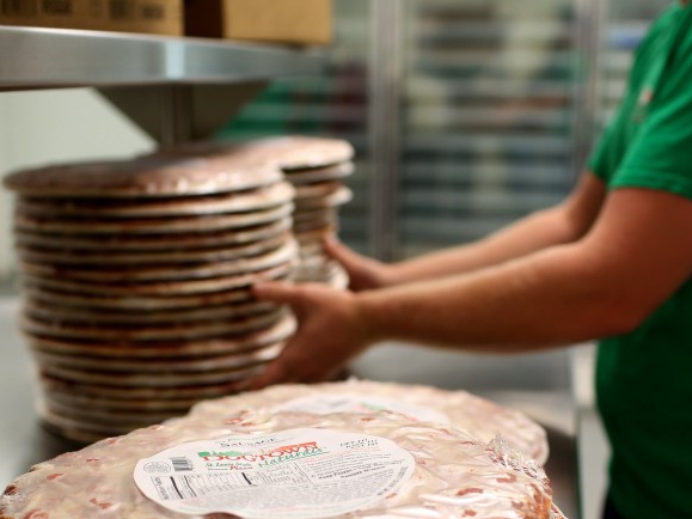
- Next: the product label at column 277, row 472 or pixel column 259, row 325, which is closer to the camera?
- It looks like the product label at column 277, row 472 is nearer.
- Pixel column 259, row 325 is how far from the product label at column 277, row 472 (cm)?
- Best guess: 45.0cm.
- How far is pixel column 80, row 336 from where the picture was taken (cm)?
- Roughly 127.8cm.
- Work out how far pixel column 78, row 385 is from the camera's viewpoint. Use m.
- I'd estimate 1.306m.
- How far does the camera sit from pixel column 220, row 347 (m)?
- Approximately 1.293m.
